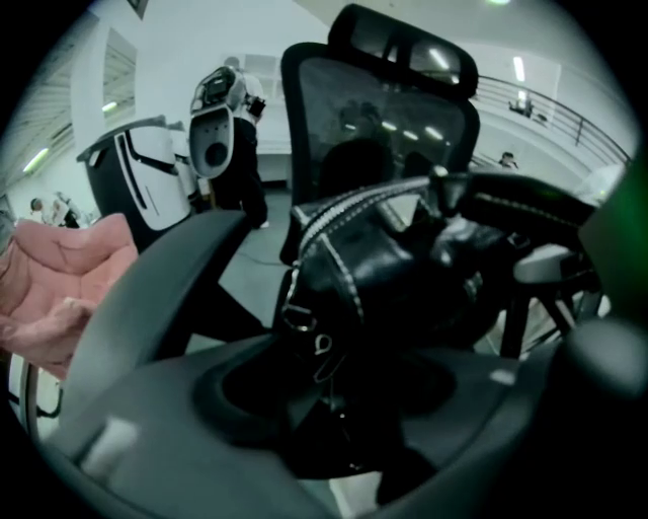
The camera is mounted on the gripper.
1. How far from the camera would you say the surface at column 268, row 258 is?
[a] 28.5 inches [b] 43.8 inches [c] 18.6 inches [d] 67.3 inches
[b]
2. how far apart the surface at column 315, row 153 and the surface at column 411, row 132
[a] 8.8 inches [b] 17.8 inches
[a]
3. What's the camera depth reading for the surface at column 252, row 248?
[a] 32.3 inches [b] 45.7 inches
[b]
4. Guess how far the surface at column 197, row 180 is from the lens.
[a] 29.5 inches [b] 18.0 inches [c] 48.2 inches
[c]
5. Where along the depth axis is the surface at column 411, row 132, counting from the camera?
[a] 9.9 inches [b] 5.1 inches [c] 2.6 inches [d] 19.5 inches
[a]
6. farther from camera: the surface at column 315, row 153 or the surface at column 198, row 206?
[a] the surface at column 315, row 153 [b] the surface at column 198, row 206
[b]
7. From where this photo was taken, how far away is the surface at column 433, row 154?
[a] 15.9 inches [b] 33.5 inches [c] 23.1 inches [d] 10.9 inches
[d]
